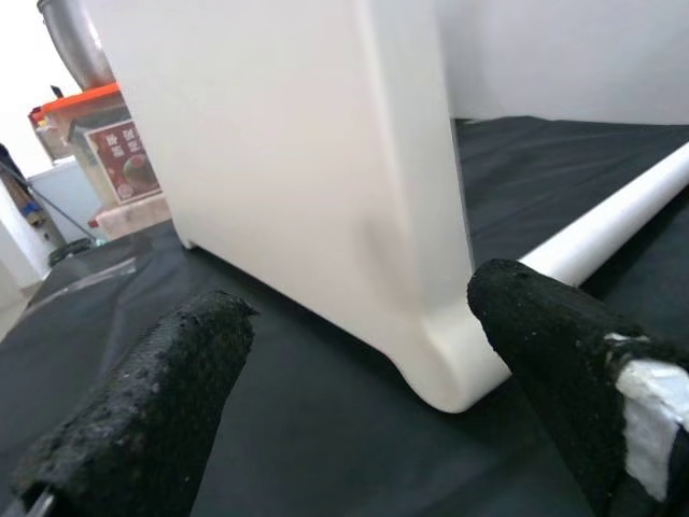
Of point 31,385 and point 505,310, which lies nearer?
point 505,310

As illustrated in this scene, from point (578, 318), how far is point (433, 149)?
0.417 feet

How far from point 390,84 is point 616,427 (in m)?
0.141

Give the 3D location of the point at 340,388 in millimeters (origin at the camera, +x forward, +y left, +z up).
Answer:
(262, 4, -79)

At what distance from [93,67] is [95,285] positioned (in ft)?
2.390

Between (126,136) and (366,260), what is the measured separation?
1033 mm

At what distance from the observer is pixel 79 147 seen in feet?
3.436

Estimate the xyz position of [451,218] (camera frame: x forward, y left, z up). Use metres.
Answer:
(0.198, -0.047, 0.018)

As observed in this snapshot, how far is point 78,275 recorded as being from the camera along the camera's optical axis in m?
0.651

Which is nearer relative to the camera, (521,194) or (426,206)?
(426,206)

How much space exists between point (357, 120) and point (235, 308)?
0.119m

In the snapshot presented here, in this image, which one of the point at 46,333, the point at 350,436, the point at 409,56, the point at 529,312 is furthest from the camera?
the point at 46,333

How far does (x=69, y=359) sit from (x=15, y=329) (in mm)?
171

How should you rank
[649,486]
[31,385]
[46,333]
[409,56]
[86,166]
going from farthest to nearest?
[86,166], [46,333], [31,385], [409,56], [649,486]

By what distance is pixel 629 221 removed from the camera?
0.294 metres

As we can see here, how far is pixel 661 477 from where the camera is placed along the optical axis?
0.056 m

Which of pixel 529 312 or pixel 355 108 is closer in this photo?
pixel 529 312

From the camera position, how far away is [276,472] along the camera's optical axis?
22.2 cm

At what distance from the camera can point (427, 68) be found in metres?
0.171

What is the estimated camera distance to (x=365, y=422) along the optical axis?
0.233 m

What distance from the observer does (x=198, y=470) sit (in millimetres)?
74

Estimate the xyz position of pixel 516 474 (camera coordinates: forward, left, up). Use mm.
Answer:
(186, -72, -93)

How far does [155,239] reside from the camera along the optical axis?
0.708 metres
